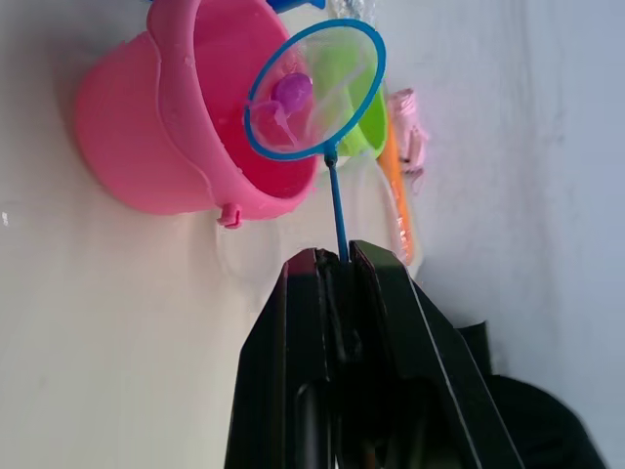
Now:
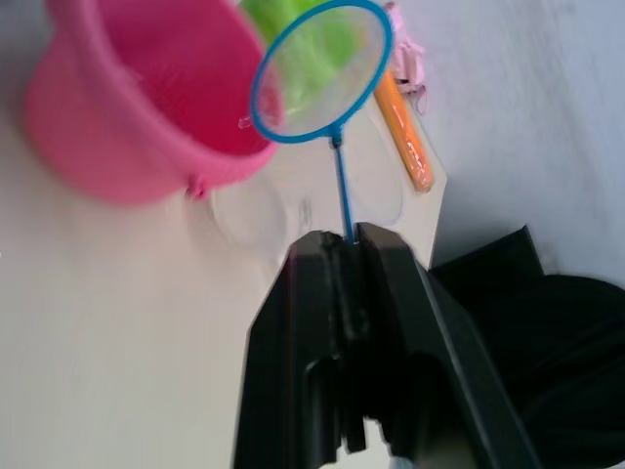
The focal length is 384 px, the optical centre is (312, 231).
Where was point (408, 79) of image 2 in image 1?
[410, 159]
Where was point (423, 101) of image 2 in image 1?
[418, 182]
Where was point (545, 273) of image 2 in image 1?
[494, 372]
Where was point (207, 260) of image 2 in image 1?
[201, 286]
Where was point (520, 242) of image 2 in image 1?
[475, 337]
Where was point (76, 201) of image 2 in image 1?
[97, 198]
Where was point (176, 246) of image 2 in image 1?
[176, 265]
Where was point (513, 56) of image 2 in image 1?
[506, 165]
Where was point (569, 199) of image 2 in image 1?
[529, 307]
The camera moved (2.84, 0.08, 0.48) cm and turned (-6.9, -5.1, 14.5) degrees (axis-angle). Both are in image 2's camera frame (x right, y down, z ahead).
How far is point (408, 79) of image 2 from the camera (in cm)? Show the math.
In image 1: (410, 159)
Lens distortion: small
Without the rotation = (410, 159) rotated by (6.9, 5.1, -14.5) degrees = (422, 79)
Shift in x = 422 - 408 = 14 px
Pixels from centre = 422 - 312 = 110 px
Depth = (focal length × move right - pixels from centre × move ahead) / shift = (384 × 2.84 - 110 × 0.48) / 14 = (1090.56 - 52.8) / 14 = 1037.76 / 14 = 74.1 cm
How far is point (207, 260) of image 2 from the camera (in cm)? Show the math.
In image 1: (201, 286)
Lens distortion: small
Without the rotation = (201, 286) rotated by (6.9, 5.1, -14.5) degrees = (249, 260)
Shift in x = 249 - 207 = 42 px
Pixels from centre = 249 - 312 = -63 px
Depth = (focal length × move right - pixels from centre × move ahead) / shift = (384 × 2.84 - (-63) × 0.48) / 42 = (1090.56 - (-30.24)) / 42 = 1120.8 / 42 = 26.7 cm
